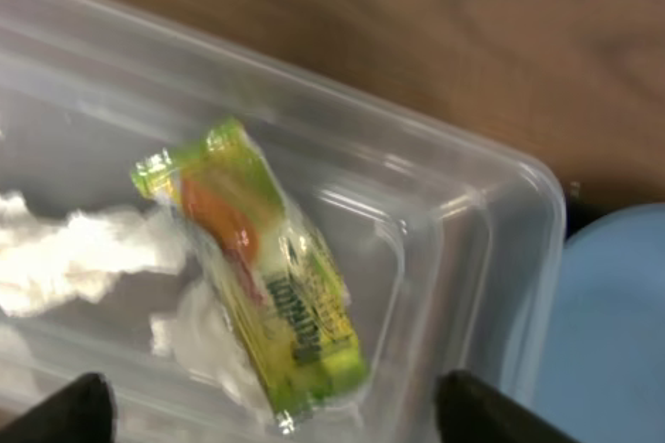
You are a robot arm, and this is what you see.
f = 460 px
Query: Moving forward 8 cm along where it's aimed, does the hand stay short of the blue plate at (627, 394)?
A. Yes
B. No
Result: A. Yes
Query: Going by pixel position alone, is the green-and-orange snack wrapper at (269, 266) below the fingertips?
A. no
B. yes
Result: A. no
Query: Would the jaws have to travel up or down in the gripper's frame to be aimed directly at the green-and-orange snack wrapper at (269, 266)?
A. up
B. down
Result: B. down
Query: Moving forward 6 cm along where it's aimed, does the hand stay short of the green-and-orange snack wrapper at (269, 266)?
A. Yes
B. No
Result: A. Yes
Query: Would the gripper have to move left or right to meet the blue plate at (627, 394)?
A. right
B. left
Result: A. right
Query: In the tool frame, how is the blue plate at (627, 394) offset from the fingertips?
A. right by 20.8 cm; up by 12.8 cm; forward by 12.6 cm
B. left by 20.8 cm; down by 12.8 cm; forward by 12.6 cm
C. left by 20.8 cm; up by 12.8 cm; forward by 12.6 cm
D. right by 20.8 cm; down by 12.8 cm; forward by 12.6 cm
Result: D. right by 20.8 cm; down by 12.8 cm; forward by 12.6 cm
